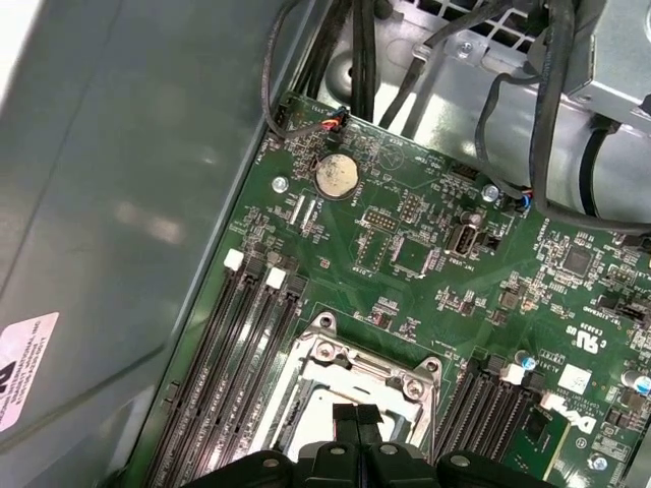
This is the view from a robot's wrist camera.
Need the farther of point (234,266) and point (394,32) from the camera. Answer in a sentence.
I'd go with point (394,32).
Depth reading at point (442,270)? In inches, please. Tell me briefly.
Looks like 7.6 inches.
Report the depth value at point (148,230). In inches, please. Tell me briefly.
Depth: 4.9 inches.
